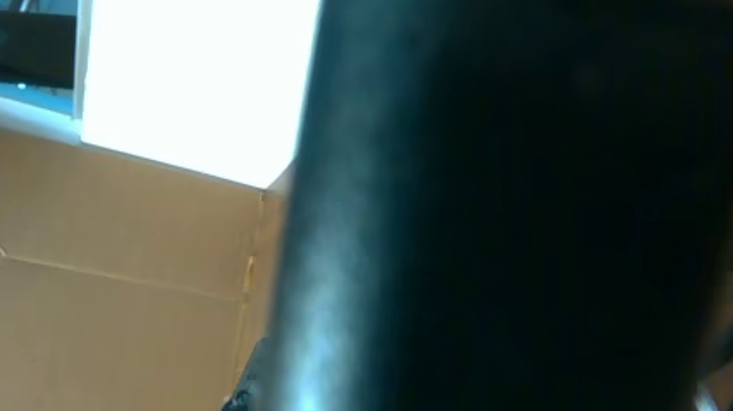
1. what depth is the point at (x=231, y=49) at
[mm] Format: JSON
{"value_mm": 672}
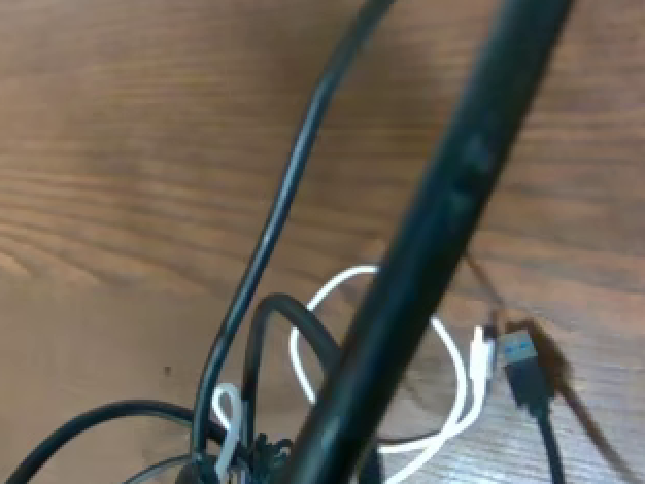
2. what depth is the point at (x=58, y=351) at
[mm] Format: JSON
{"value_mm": 425}
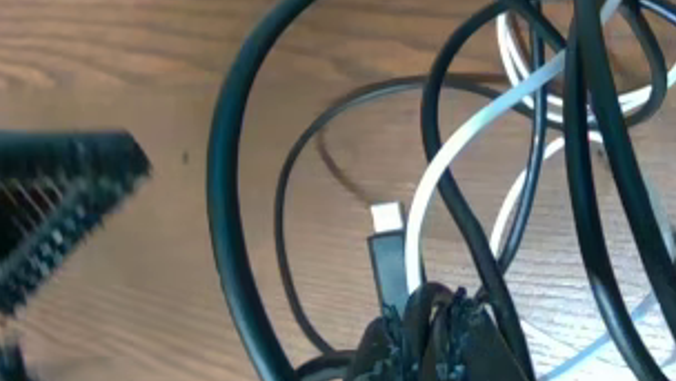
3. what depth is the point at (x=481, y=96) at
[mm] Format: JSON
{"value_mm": 334}
